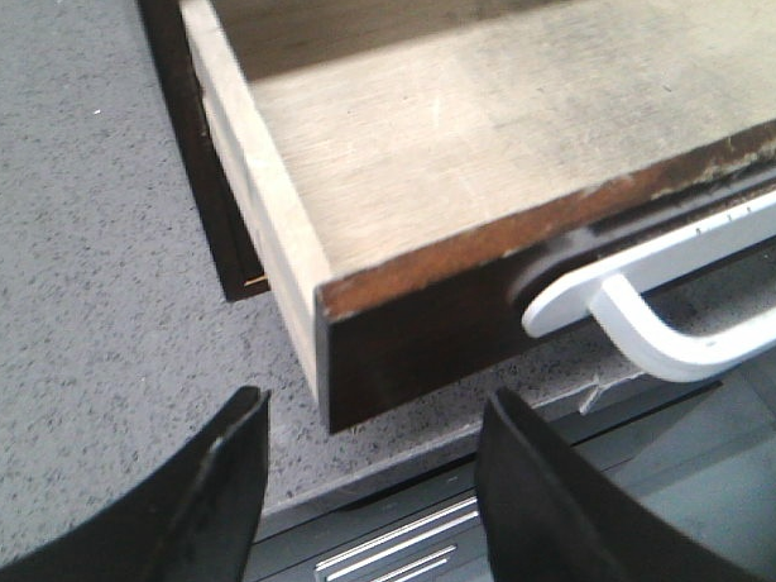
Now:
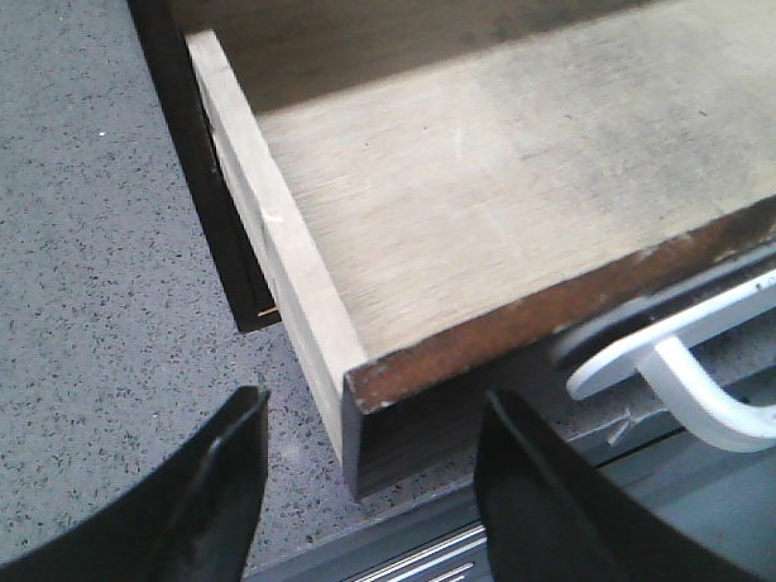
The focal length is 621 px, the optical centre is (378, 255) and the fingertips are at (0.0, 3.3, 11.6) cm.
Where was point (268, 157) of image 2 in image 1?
[254, 109]
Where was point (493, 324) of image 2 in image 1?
[450, 248]
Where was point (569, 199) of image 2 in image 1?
[538, 165]
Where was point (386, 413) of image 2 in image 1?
[352, 323]
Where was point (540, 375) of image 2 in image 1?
[499, 315]
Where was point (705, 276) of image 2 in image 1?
[649, 220]
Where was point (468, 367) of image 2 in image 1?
[426, 283]
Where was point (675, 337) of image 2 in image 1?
[621, 275]
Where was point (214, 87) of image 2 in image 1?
[204, 48]
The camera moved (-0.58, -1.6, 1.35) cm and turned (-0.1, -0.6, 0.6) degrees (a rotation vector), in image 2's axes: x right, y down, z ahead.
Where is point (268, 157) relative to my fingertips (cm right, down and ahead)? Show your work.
Match in image 1: (254, 109)
Lens distortion: small
Without the rotation = (254, 109) rotated by (0.1, 0.6, -0.6) degrees = (259, 109)
Parallax in y = 109 - 157 = -48 px
Pixels from centre = 109 - 255 = -146 px
Depth = (focal length × move down - pixels from centre × move ahead) / parallax = (621 × (-1.6) - (-146) × 1.35) / (-48) = (-993.6 - (-197.1)) / (-48) = -796.5 / (-48) = 16.6 cm
Right of the camera = (x - centre x) × depth / focal length = (268 - 378) × 16.6 / 621 = -2.9 cm
Down from the camera = (y - centre y) × depth / focal length = (157 - 255) × 16.6 / 621 = -2.6 cm
Offset = (right, down, depth) - fingertips = (-2.9, -2.6, 16.6) - (0.0, 3.3, 11.6) = (-2.9, -5.9, 5.0) cm
Between the fingers? no
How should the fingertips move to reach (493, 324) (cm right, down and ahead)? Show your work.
Match in image 1: (450, 248)
Lens distortion: small
Without the rotation = (450, 248) rotated by (0.1, 0.6, -0.6) degrees = (457, 246)
Parallax in y = 246 - 324 = -78 px
Pixels from centre = 246 - 255 = -9 px
Depth = (focal length × move down - pixels from centre × move ahead) / parallax = (621 × (-1.6) - (-9) × 1.35) / (-78) = (-993.6 - (-12.15)) / (-78) = -981.45 / (-78) = 12.6 cm
Right of the camera = (x - centre x) × depth / focal length = (493 - 378) × 12.6 / 621 = 2.3 cm
Down from the camera = (y - centre y) × depth / focal length = (324 - 255) × 12.6 / 621 = 1.4 cm
Offset = (right, down, depth) - fingertips = (2.3, 1.4, 12.6) - (0.0, 3.3, 11.6) = (2.3, -1.9, 1.0) cm
Between the fingers? no
